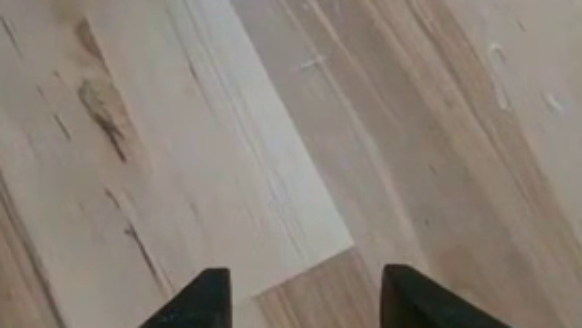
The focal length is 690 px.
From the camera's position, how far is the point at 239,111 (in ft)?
0.67

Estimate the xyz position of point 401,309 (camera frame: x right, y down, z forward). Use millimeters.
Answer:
(14, 19, 92)

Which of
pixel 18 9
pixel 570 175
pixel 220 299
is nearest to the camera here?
pixel 220 299

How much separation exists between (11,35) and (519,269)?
175 mm

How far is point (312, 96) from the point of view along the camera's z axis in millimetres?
201

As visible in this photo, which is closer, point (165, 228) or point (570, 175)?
point (570, 175)

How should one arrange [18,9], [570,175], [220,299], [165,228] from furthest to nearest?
[18,9] > [165,228] > [570,175] > [220,299]

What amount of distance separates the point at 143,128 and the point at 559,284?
0.408 ft

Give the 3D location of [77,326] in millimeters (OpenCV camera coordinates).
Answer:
(-64, 49, 203)

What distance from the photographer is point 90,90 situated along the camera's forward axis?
0.713ft

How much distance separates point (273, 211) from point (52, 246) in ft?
0.23

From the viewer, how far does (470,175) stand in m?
0.19

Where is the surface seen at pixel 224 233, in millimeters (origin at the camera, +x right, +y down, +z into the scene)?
(-19, 20, 199)

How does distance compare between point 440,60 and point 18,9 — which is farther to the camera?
point 18,9

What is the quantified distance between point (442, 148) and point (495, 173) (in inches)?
0.60

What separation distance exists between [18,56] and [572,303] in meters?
0.18

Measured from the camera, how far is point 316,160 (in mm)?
197

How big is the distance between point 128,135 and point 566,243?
0.13 meters

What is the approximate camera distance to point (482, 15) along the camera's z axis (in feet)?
0.64

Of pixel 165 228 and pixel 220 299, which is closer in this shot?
pixel 220 299

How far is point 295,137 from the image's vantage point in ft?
0.66

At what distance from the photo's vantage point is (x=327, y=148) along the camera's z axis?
197 millimetres

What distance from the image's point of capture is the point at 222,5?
0.21 meters
